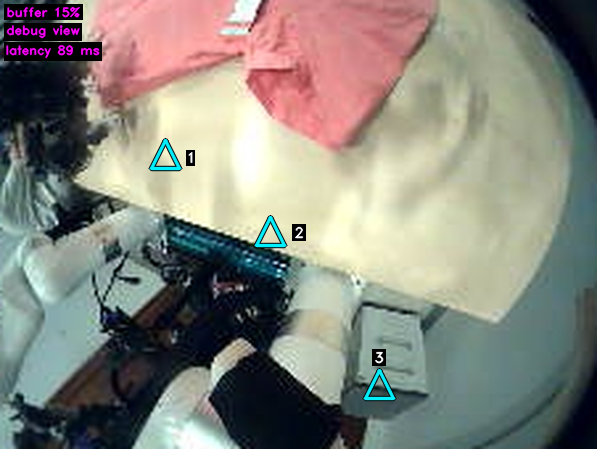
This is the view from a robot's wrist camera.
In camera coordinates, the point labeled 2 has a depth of 0.299 meters.
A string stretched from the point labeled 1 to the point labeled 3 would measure 1.141 meters.
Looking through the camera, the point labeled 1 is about 0.282 meters away.
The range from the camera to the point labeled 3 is 0.734 meters.
